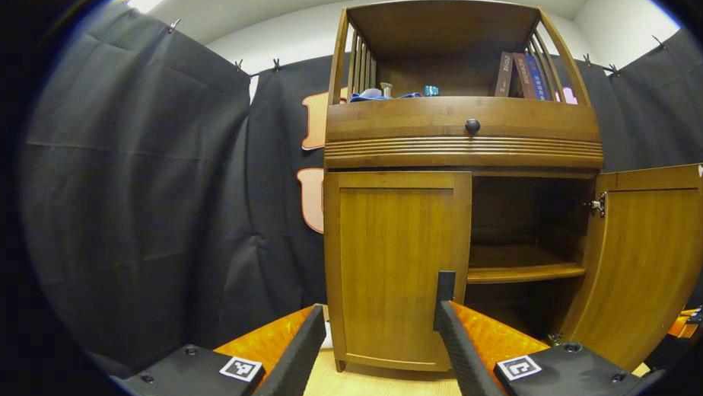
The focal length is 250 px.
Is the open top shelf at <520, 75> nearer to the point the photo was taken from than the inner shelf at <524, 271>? no
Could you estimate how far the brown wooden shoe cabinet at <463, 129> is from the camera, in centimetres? 38.5 cm
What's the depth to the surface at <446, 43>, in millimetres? 683 mm
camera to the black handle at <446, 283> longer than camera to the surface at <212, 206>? no
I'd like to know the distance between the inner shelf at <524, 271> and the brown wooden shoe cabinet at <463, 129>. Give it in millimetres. 343 mm
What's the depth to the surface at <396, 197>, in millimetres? 427 mm
